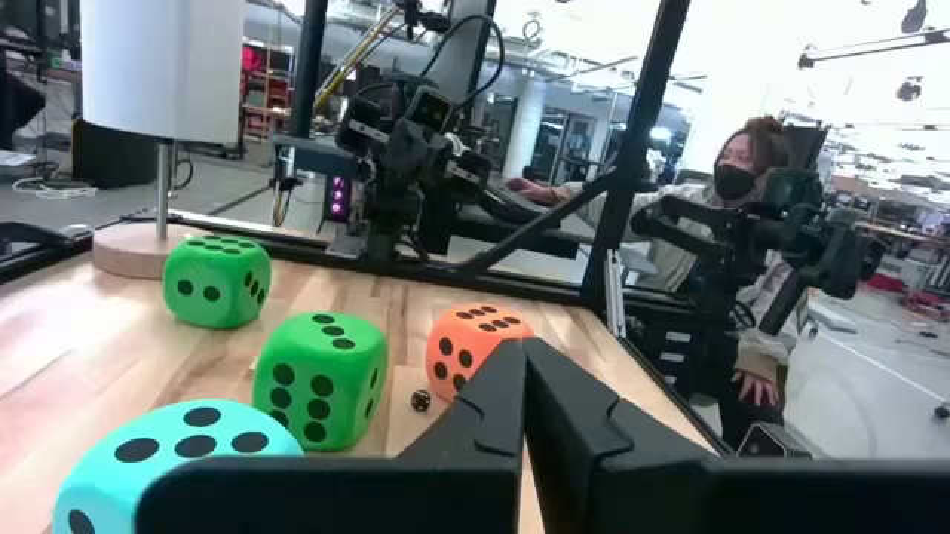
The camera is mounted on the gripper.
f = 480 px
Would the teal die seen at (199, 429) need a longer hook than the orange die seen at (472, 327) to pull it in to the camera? No
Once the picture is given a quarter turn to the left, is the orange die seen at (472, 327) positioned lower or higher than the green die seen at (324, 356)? Higher
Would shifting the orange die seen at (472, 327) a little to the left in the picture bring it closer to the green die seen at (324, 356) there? Yes
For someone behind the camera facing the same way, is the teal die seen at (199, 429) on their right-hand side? No
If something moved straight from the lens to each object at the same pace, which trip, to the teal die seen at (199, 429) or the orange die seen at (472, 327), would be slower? The orange die
